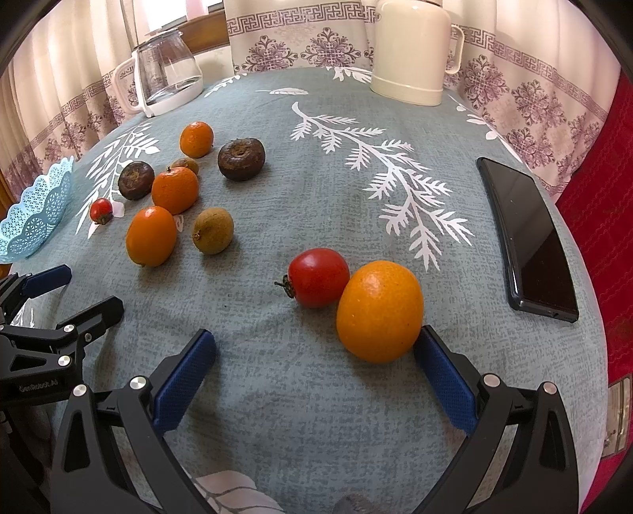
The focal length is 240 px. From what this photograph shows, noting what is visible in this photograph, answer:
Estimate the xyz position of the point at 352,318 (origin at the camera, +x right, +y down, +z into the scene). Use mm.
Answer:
(14, 22, 90)

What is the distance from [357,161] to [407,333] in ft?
0.502

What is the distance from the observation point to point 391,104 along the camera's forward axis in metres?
0.276

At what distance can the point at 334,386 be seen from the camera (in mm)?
95

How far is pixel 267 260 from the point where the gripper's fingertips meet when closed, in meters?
0.047

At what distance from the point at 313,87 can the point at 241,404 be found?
41.6 cm

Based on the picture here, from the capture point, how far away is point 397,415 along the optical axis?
0.085m

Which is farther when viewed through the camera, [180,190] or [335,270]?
[180,190]

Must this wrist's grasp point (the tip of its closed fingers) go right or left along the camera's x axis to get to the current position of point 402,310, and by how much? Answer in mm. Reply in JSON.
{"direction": "right", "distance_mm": 31}

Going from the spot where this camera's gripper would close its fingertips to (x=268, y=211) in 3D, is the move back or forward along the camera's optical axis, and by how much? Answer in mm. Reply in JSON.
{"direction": "forward", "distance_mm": 32}

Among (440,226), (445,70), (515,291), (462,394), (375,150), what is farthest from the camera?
(445,70)

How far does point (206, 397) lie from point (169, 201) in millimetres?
137

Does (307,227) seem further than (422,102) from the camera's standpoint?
No

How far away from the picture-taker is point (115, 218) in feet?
0.579

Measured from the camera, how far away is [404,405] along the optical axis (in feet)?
0.286

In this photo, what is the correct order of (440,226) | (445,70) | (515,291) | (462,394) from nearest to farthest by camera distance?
(462,394) → (515,291) → (440,226) → (445,70)

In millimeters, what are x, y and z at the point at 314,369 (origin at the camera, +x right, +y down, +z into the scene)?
(0, 48, 101)

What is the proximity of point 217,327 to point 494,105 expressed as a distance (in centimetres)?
81.8

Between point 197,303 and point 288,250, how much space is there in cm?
6.0

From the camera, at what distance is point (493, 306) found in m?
0.111

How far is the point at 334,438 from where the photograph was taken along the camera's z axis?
0.080 metres

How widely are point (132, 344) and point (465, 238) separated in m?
0.217

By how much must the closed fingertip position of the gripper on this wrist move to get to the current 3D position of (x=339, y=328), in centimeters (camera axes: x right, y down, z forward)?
(0.9, -0.8, -3.2)

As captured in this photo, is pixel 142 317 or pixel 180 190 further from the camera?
pixel 180 190

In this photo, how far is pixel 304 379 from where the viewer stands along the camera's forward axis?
98 mm

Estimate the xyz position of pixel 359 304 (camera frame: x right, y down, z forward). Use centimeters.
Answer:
(1.7, 1.6, 9.0)

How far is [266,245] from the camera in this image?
143mm
